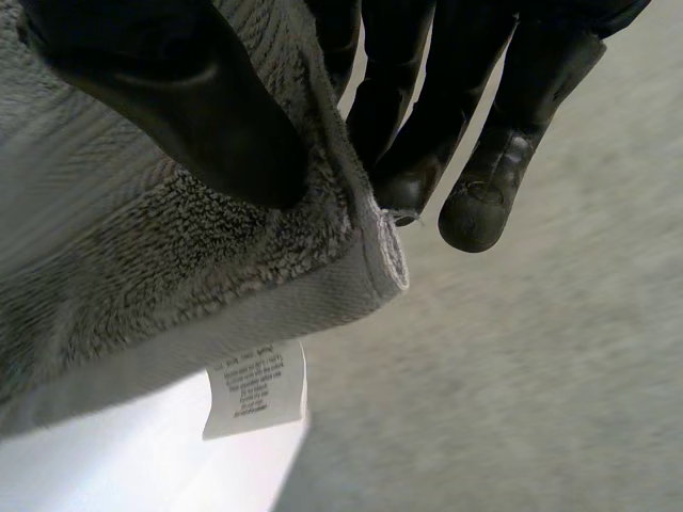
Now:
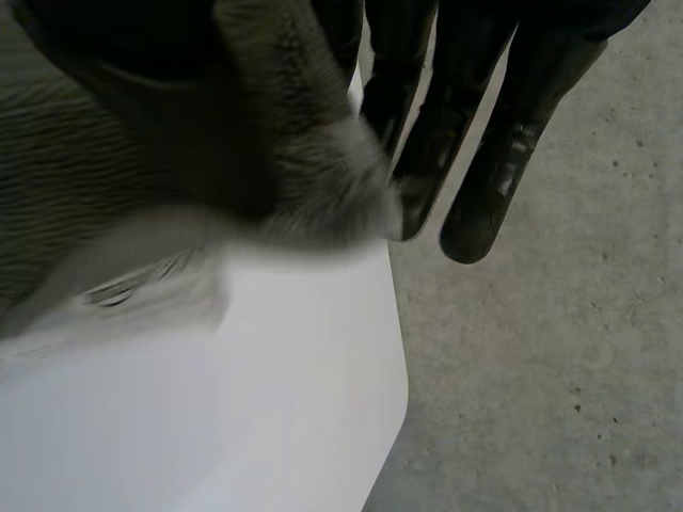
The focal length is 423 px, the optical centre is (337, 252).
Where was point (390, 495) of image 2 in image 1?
[327, 491]
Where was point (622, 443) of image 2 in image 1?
[439, 380]
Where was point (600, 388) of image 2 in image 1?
[411, 352]
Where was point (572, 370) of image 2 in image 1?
[392, 347]
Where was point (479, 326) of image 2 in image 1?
[329, 343]
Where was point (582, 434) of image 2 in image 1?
[417, 386]
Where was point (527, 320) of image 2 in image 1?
[354, 327]
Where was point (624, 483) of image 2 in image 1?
[453, 406]
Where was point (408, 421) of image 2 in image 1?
[315, 429]
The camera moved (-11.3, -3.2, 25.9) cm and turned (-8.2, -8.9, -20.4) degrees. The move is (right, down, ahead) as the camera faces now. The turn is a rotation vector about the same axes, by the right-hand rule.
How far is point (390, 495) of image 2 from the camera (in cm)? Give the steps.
Match in image 1: (327, 491)
Lens distortion: small
With the camera's turn undone = (327, 491) rotated by (8.2, 8.9, 20.4) degrees = (323, 411)
Disparity in y = 411 - 495 = -84 px
Pixels from centre = 411 - 252 = 159 px
Depth = (focal length × move down - pixels from centre × move ahead) / disparity = (423 × (-3.2) - 159 × 25.9) / (-84) = (-1353.6 - 4118.1) / (-84) = -5471.7 / (-84) = 65.1 cm
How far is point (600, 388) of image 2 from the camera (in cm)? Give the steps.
Match in image 1: (411, 352)
Lens distortion: small
With the camera's turn undone = (411, 352) rotated by (8.2, 8.9, 20.4) degrees = (447, 324)
Disparity in x = 447 - 600 = -153 px
Pixels from centre = 447 - 337 = 110 px
Depth = (focal length × move right - pixels from centre × move ahead) / disparity = (423 × (-11.3) - 110 × 25.9) / (-153) = (-4779.9 - 2849) / (-153) = -7628.9 / (-153) = 49.9 cm
